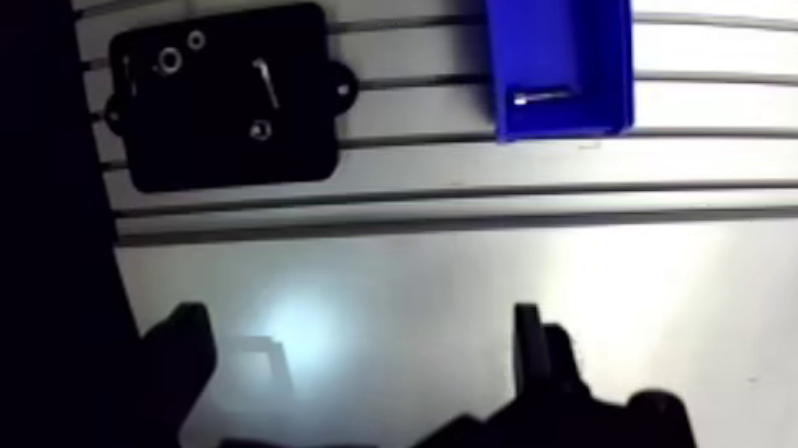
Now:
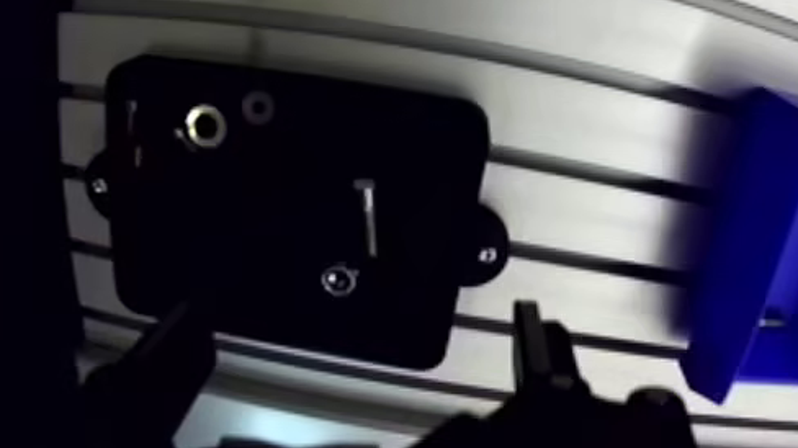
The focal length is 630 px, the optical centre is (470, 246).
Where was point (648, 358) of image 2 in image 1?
[477, 144]
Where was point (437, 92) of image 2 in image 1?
[292, 2]
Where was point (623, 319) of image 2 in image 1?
[450, 117]
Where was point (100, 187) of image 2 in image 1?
[114, 116]
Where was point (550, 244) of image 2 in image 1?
[385, 76]
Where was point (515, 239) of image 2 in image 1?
[362, 79]
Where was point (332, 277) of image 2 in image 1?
[256, 128]
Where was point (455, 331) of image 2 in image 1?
[342, 152]
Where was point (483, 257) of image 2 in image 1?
[341, 91]
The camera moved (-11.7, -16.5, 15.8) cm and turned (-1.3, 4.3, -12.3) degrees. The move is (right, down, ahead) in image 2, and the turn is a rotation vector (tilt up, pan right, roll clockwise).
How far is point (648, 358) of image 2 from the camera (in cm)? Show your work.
Match in image 1: (477, 144)
Lens distortion: small
With the camera's turn undone = (477, 144) rotated by (1.3, -4.3, 12.3) degrees = (453, 128)
Parallax in y = 128 - 358 = -230 px
Pixels from centre = 128 - 246 = -118 px
Depth = (focal length · move down - pixels from centre · move ahead) / parallax = (630 · (-16.5) - (-118) · 15.8) / (-230) = (-10395 - (-1864.4)) / (-230) = -8530.6 / (-230) = 37.1 cm
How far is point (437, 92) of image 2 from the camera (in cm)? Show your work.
Match in image 1: (292, 2)
Lens distortion: too large to triangulate
Depth by eye ≈ 29.7 cm
